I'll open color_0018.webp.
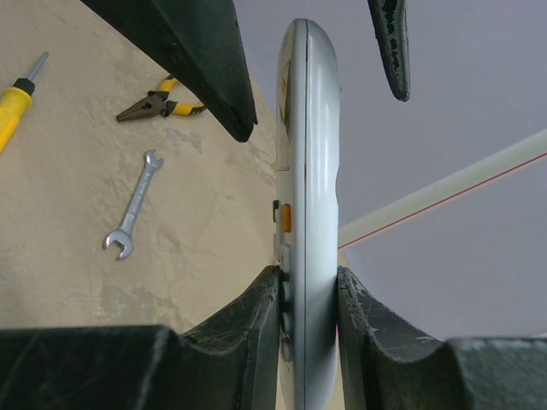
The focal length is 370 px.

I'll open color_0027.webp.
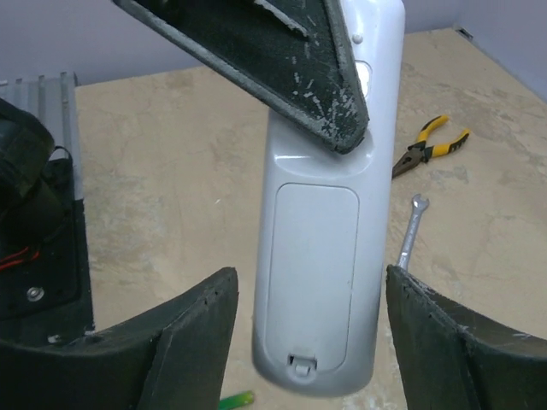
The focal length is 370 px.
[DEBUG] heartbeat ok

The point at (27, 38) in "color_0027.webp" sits 0.558m from the camera.
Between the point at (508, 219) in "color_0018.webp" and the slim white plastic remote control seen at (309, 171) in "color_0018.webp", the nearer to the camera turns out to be the slim white plastic remote control seen at (309, 171) in "color_0018.webp".
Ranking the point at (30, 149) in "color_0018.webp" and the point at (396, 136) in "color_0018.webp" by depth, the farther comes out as the point at (396, 136) in "color_0018.webp".
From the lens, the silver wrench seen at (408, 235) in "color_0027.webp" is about 0.411m away.
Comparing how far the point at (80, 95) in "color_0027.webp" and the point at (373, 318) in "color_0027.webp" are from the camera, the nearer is the point at (373, 318) in "color_0027.webp".
